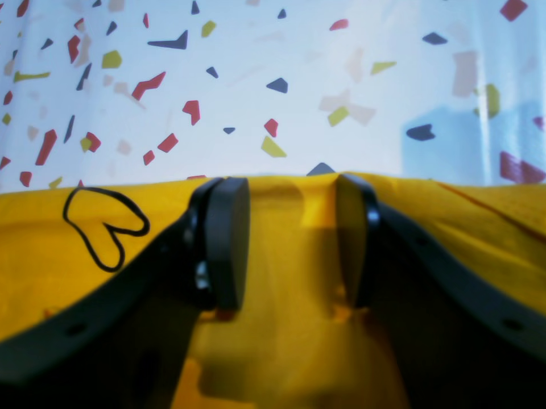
[request] Determine the additional camera distance of the surface at (401, 44) over the surface at (140, 295).
[reply] 7.2 cm
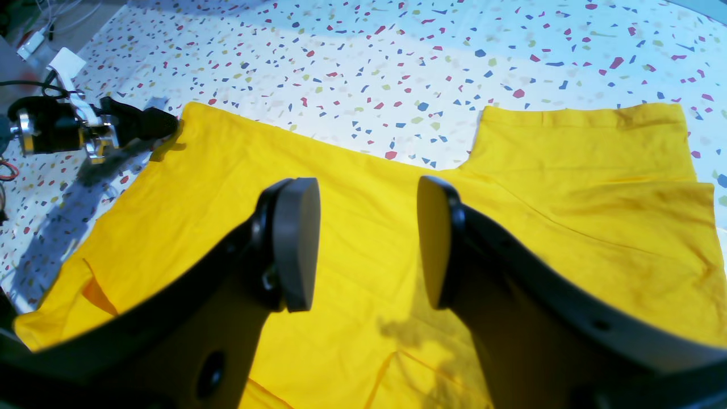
[request] Determine the additional camera distance of the surface at (111, 55) over the surface at (705, 138).
[reply] 21.9 cm
